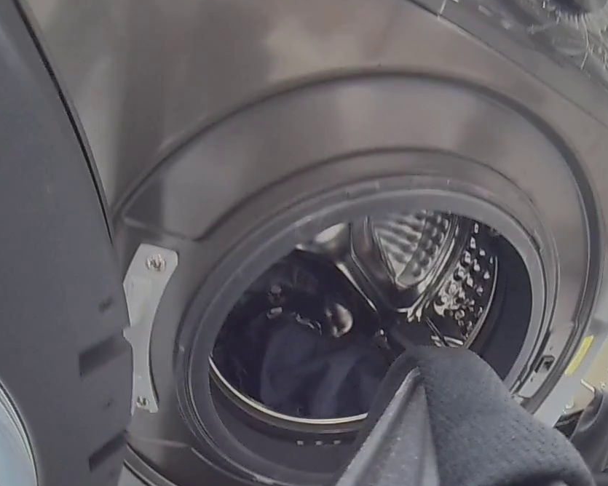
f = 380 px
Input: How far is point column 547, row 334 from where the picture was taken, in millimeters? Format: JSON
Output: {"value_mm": 342}
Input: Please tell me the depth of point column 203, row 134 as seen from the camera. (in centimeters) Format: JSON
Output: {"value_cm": 20.3}
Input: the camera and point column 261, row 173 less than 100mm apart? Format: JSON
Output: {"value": false}
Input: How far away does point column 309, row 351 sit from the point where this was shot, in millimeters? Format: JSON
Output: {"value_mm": 494}
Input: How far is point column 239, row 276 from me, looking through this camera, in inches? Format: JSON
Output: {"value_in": 9.6}
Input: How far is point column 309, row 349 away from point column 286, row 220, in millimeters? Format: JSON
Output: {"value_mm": 306}
